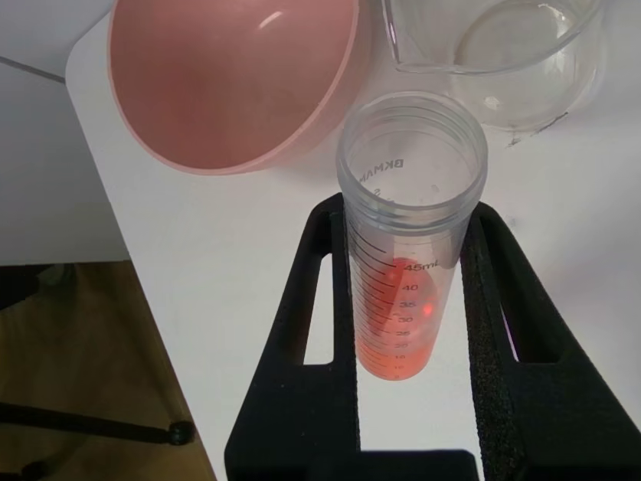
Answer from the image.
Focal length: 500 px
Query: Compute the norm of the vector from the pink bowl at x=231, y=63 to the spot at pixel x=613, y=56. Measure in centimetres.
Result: Around 22.2 cm
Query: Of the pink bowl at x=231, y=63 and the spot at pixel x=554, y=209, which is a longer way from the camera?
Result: The pink bowl at x=231, y=63
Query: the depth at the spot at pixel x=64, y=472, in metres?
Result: Around 1.524 m
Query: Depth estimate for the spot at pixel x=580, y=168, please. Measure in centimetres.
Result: Around 24.1 cm
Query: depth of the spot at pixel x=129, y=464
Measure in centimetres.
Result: Around 141.4 cm
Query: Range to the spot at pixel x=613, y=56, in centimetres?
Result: Around 23.4 cm
